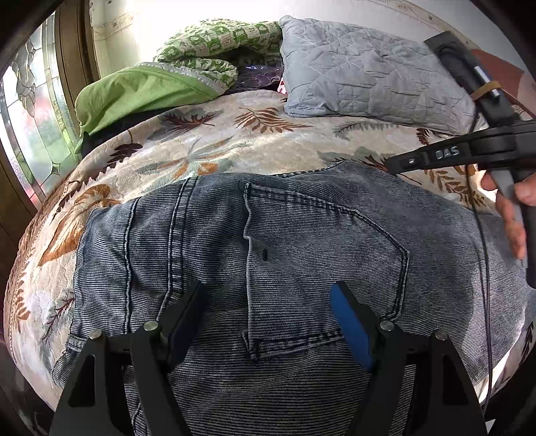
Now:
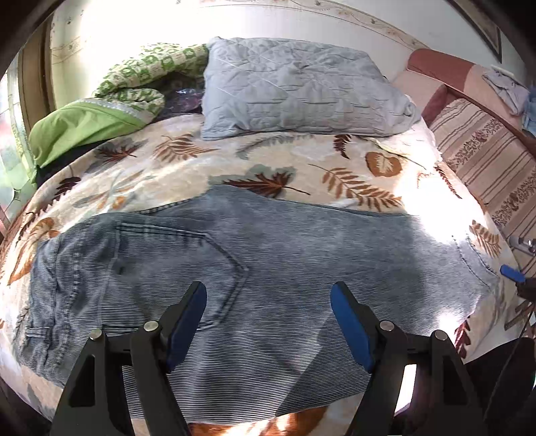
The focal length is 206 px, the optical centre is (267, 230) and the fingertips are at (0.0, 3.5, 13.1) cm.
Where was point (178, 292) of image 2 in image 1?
[351, 281]
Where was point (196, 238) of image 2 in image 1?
[347, 215]
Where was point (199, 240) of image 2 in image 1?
[351, 217]
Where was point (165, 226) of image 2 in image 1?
[313, 196]
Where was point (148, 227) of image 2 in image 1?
[292, 194]
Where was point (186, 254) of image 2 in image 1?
[341, 234]
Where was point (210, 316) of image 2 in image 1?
[390, 306]
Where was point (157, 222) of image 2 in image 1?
[303, 189]
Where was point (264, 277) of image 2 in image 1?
[420, 261]
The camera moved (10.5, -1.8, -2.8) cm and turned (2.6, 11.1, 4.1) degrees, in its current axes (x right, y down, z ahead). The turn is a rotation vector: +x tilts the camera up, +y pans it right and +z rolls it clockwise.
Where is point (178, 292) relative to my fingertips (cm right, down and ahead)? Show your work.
Same point in image 1: (351, 281)
Lens distortion: too large to triangulate
Depth by eye ≈ 15.2 cm
Right of the camera ≈ -7.3 cm
Down from the camera ≈ 5.0 cm
Offset = (right, down, depth) − fingertips = (-7.3, 5.0, 15.2) − (0.0, 3.5, 13.1) = (-7.3, 1.5, 2.1) cm
Is that point where the fingertips would close? no
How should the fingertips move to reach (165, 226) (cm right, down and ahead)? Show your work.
Same point in image 1: (313, 196)
Lens distortion: too large to triangulate
Depth by eye ≈ 19.4 cm
Right of the camera ≈ -10.5 cm
Down from the camera ≈ -0.4 cm
Offset = (right, down, depth) − fingertips = (-10.5, -0.4, 19.4) − (0.0, 3.5, 13.1) = (-10.5, -3.9, 6.3) cm
Is that point where the fingertips would close? no
